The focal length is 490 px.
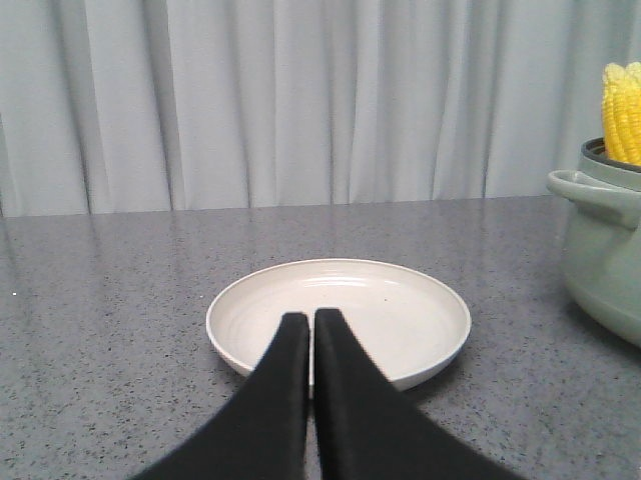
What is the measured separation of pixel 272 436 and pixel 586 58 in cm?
84.2

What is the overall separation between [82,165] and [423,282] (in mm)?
569

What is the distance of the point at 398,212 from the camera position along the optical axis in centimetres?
73.3

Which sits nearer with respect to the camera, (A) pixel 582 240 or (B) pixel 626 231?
(B) pixel 626 231

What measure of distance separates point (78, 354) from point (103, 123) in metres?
0.43

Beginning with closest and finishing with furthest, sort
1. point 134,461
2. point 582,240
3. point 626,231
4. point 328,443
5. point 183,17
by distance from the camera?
point 328,443
point 134,461
point 626,231
point 582,240
point 183,17

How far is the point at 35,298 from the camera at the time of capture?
1.604ft

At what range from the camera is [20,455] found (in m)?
0.29

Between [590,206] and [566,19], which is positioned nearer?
[590,206]

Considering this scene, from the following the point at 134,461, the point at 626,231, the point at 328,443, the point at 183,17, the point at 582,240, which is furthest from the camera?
the point at 183,17

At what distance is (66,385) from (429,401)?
246 mm

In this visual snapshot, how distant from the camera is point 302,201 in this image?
2.574ft

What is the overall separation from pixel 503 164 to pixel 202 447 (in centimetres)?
78.7

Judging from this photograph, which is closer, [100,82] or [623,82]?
[623,82]

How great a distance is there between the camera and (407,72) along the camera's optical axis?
2.437 ft

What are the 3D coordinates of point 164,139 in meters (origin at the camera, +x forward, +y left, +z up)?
(0.757, 0.218, 0.124)

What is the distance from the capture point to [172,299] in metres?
0.47

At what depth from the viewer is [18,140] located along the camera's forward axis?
0.73 meters

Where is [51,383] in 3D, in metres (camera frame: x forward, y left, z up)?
(0.353, 0.180, -0.114)

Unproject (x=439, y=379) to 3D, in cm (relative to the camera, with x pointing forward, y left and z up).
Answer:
(33.9, -8.8, -10.7)

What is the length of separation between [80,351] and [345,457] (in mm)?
382

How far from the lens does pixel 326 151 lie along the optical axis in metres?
0.77

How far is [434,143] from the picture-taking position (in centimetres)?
77.4
